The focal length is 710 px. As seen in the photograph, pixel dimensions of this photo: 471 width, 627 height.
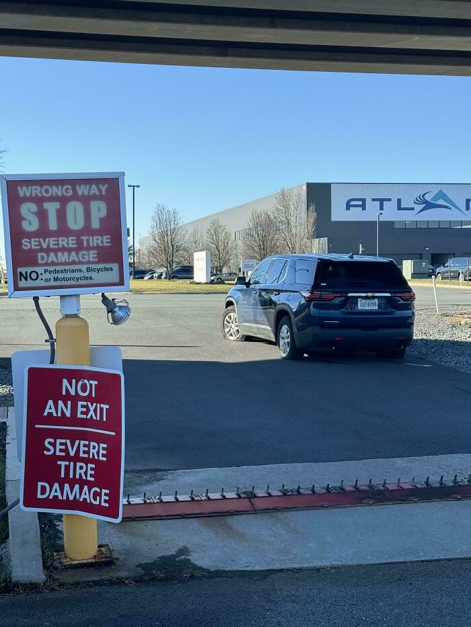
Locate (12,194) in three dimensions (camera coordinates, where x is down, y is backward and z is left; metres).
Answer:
(-0.63, -3.74, 1.17)

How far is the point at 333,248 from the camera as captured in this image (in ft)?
256

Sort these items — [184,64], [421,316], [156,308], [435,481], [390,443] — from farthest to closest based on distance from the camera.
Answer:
[156,308] → [421,316] → [184,64] → [390,443] → [435,481]

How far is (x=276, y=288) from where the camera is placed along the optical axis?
1212 centimetres

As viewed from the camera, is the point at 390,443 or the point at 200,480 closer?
the point at 200,480

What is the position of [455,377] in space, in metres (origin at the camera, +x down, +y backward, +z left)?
(0.91, -10.16, -3.14)

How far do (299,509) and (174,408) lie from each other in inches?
135

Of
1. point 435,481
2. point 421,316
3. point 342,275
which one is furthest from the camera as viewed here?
point 421,316

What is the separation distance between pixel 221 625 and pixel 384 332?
27.4 ft

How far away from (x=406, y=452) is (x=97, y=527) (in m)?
2.98

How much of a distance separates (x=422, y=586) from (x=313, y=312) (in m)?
7.38

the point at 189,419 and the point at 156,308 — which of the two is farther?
the point at 156,308

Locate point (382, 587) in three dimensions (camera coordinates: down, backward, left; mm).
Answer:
(1434, -3723, -770)

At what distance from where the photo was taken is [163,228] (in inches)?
3041

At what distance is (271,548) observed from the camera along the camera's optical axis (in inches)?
165

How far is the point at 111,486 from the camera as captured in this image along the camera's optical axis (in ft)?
12.6

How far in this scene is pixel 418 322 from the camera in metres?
18.5

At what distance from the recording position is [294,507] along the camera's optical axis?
4785 mm

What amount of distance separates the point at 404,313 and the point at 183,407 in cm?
478

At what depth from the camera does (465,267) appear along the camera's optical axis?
181ft

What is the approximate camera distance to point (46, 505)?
380 cm

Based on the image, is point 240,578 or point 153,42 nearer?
point 240,578

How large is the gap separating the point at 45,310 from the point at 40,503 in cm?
2050
